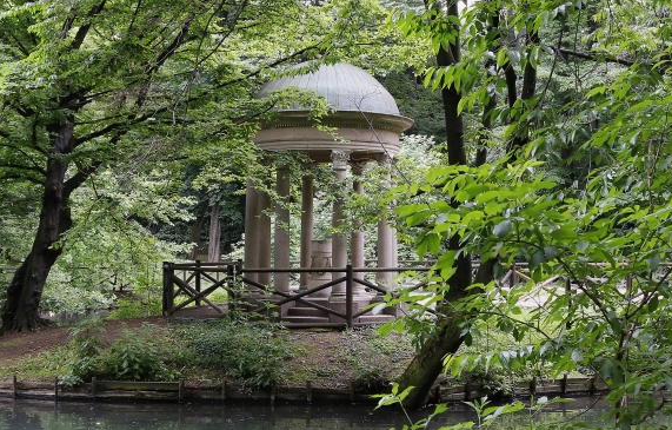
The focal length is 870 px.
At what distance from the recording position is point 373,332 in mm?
15669

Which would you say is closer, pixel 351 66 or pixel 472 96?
pixel 472 96

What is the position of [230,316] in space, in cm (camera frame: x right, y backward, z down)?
(-197, -1598, 187)

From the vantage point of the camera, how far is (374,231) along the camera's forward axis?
2312 cm

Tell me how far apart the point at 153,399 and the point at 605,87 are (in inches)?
455

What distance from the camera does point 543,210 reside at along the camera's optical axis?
2.66 meters

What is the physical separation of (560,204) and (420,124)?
30.4 m

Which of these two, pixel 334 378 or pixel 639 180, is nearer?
pixel 639 180

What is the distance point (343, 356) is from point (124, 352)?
372 cm

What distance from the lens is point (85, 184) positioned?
65.3 ft

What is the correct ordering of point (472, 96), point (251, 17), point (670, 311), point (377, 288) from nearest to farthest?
point (670, 311) → point (472, 96) → point (251, 17) → point (377, 288)

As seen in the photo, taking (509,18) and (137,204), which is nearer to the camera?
(509,18)

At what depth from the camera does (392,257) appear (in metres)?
18.7

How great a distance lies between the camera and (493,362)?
3.02 meters

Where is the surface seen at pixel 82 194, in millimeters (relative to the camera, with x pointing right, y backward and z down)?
(-6094, -20545, -481)

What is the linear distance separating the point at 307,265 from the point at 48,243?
5.36 meters

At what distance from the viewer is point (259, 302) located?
17.0 metres

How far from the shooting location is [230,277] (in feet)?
53.9

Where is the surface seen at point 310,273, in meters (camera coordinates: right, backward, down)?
(-0.56, -18.37, 1.25)

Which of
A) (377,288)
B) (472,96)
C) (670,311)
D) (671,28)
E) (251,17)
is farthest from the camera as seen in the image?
(377,288)

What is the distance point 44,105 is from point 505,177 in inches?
494

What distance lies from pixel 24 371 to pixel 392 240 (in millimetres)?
7951

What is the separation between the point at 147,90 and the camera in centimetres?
1235
